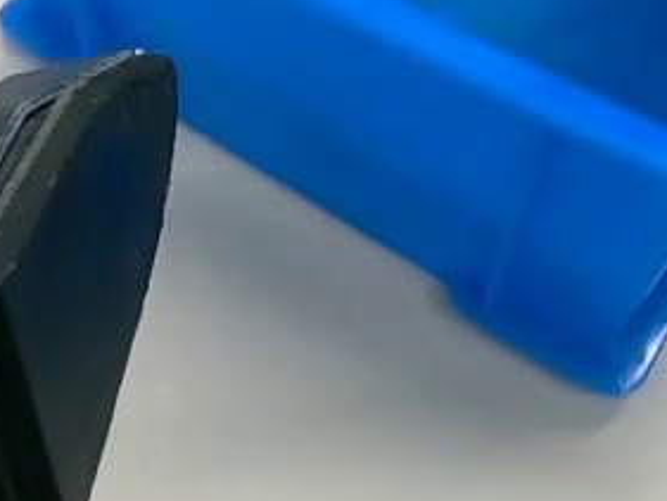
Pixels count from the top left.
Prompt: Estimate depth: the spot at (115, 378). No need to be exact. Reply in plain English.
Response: Measured from the camera, the spot at (115, 378) is 8 cm away.

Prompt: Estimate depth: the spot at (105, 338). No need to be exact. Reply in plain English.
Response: Measured from the camera, the spot at (105, 338) is 8 cm away.

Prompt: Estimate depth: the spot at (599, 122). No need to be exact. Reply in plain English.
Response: Measured from the camera, the spot at (599, 122) is 15 cm away.

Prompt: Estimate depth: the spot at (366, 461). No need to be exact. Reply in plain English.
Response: Measured from the camera, the spot at (366, 461) is 19 cm away.

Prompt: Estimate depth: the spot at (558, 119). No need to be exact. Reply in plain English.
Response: Measured from the camera, the spot at (558, 119) is 15 cm away.

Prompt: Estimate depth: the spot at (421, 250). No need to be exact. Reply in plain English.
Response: Measured from the camera, the spot at (421, 250) is 21 cm away.

